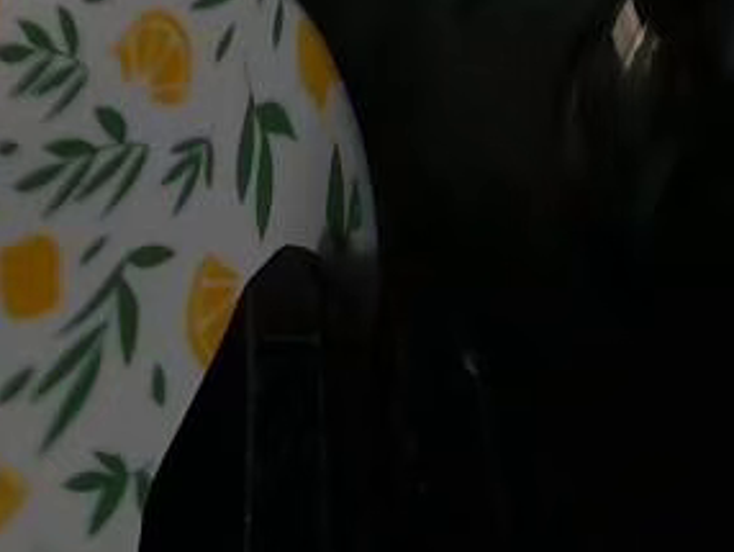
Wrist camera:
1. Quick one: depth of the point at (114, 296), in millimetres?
Its depth is about 162 mm.
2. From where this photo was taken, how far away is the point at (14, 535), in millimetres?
Approximately 159 mm.
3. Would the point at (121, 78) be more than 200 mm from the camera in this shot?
No.
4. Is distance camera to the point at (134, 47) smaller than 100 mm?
No.
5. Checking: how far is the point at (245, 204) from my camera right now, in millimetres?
Approximately 139 mm.
